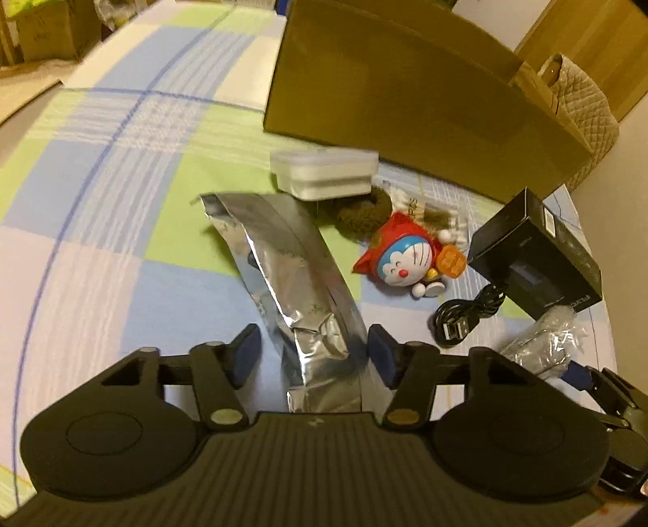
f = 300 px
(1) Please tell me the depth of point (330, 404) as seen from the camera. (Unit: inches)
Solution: I'd say 4.7 inches.
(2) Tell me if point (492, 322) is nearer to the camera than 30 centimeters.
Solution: Yes.
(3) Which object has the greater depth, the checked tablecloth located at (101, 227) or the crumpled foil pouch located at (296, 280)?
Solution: The checked tablecloth.
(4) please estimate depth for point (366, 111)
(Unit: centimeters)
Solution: Looks like 22.3 centimeters.
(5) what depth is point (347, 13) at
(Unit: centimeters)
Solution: Roughly 14.8 centimeters from the viewpoint.
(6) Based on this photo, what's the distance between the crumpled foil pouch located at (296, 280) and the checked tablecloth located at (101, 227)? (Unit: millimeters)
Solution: Approximately 148 millimeters.
